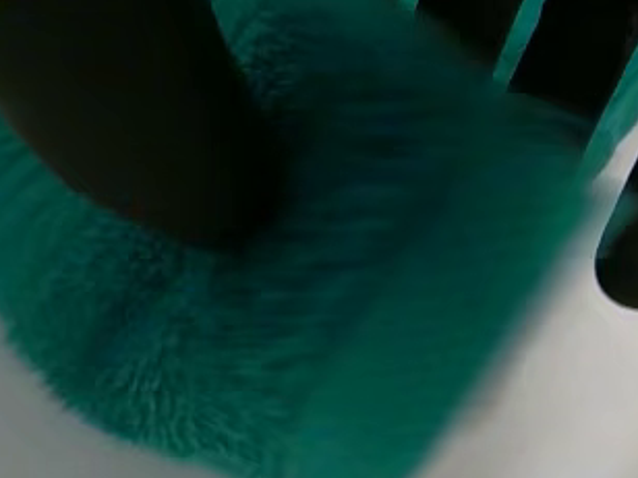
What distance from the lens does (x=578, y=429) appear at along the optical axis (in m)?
0.181

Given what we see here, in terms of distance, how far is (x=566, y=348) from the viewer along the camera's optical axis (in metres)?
0.190

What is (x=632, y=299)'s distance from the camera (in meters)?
0.120

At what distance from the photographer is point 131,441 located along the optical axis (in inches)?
5.74

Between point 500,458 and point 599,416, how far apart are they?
0.031m

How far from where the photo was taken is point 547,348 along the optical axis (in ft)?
0.616

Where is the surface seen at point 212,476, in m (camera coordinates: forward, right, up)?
(0.148, -0.019, -0.043)

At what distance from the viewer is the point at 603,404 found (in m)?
0.186

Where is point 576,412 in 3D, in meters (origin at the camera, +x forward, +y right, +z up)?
(0.182, 0.059, -0.040)

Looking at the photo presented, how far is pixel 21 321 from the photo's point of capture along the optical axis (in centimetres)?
14.6

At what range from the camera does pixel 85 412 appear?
0.475 feet

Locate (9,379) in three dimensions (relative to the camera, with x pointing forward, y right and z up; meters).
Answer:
(0.145, -0.053, -0.025)

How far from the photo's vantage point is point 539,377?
0.183 m
